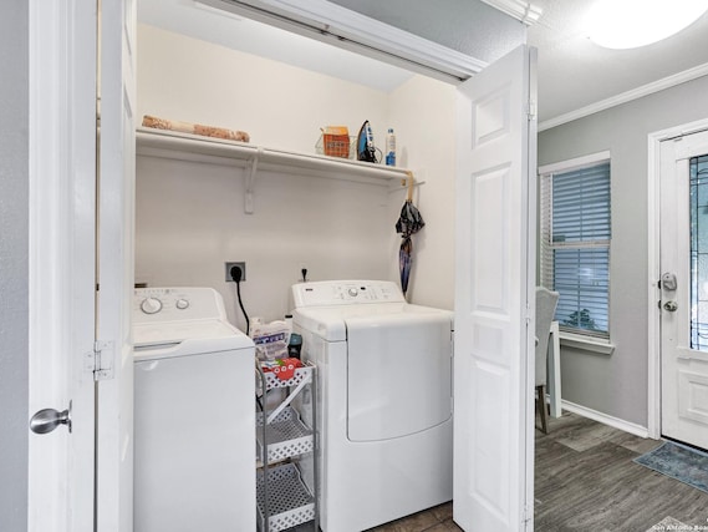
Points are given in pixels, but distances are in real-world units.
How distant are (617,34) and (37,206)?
225 centimetres

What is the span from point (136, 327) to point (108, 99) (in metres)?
1.06

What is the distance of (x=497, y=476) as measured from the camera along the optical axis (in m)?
1.42

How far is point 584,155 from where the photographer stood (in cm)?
282

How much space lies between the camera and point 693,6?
1.40 metres

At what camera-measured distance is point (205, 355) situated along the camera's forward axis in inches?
51.3

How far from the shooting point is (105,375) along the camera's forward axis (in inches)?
29.1

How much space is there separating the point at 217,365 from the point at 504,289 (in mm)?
1142

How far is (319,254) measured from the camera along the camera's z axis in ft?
7.78

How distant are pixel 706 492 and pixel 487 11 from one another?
2.68 m

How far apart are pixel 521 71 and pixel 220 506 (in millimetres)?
1966

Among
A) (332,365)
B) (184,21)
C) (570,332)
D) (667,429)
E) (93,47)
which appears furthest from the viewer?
(570,332)

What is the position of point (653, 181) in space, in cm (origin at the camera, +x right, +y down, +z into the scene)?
(207, -58, 240)

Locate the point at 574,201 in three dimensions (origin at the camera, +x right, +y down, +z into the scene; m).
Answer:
(1.86, -0.55, 2.96)

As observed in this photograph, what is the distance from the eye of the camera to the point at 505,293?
1.40 meters

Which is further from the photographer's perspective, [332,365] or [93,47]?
[332,365]

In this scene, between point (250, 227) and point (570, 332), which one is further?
point (570, 332)

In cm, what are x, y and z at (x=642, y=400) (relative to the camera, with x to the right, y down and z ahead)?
(205, 95, 248)

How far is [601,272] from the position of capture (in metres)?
2.76

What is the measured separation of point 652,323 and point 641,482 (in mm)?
1043

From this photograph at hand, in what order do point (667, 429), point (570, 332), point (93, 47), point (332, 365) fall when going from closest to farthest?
point (93, 47) < point (332, 365) < point (667, 429) < point (570, 332)

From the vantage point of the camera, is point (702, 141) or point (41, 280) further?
point (702, 141)

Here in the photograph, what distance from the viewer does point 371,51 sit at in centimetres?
139
